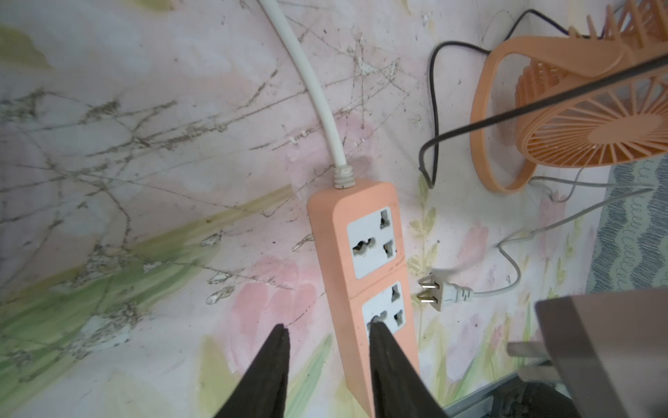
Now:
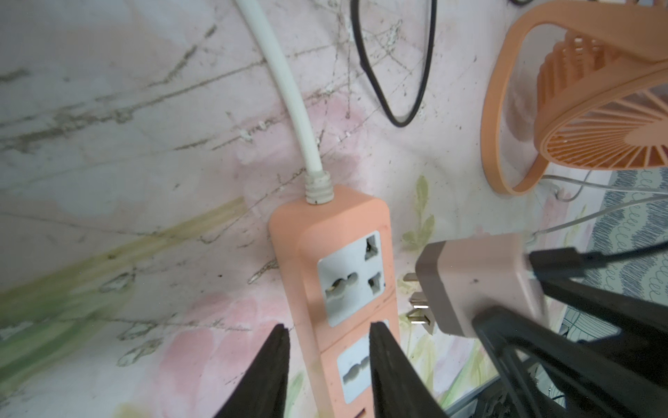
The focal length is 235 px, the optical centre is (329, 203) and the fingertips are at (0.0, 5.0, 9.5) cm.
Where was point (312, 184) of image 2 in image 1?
[339, 173]
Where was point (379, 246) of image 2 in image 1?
[390, 219]
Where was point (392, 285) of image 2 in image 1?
[402, 254]
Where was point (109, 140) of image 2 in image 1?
[213, 143]
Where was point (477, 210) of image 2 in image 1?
[474, 205]
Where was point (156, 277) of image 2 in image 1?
[233, 239]
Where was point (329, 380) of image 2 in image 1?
[356, 324]
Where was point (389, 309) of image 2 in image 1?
[400, 272]
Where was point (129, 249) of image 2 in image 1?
[219, 217]
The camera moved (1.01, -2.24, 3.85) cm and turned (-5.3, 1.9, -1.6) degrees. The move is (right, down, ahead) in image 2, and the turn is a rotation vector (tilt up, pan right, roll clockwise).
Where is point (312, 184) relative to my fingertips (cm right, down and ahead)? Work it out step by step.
In image 1: (339, 173)
Lens distortion: small
Corrected for the turn = (339, 173) rotated by (5.3, -1.9, 1.6) degrees = (332, 151)
Disparity in y = 151 - 184 = -33 px
Pixels from centre = 151 - 203 = -52 px
Depth = (focal length * move down - pixels from centre * move ahead) / disparity = (235 * (-2.24) - (-52) * 3.85) / (-33) = (-526.4 - (-200.2)) / (-33) = -326.2 / (-33) = 9.9 cm
Right of the camera = (x - centre x) * depth / focal length = (312 - 329) * 9.9 / 235 = -0.7 cm
Down from the camera = (y - centre y) * depth / focal length = (184 - 203) * 9.9 / 235 = -0.8 cm
Offset = (right, down, depth) - fingertips = (-0.7, -0.8, 9.9) - (0.0, 5.0, 9.5) = (-0.7, -5.8, 0.4) cm
Would closing now pinch that exact spot? no
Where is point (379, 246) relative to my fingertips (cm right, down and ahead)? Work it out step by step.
In image 1: (390, 219)
Lens distortion: small
Corrected for the turn = (390, 219) rotated by (5.3, -1.9, 1.6) degrees = (381, 199)
Disparity in y = 199 - 246 = -47 px
Pixels from centre = 199 - 203 = -4 px
Depth = (focal length * move down - pixels from centre * move ahead) / disparity = (235 * (-2.24) - (-4) * 3.85) / (-47) = (-526.4 - (-15.4)) / (-47) = -511 / (-47) = 10.9 cm
Right of the camera = (x - centre x) * depth / focal length = (379 - 329) * 10.9 / 235 = 2.3 cm
Down from the camera = (y - centre y) * depth / focal length = (246 - 203) * 10.9 / 235 = 2.0 cm
Offset = (right, down, depth) - fingertips = (2.3, 2.0, 10.9) - (0.0, 5.0, 9.5) = (2.3, -3.0, 1.4) cm
Would closing now pinch that exact spot? no
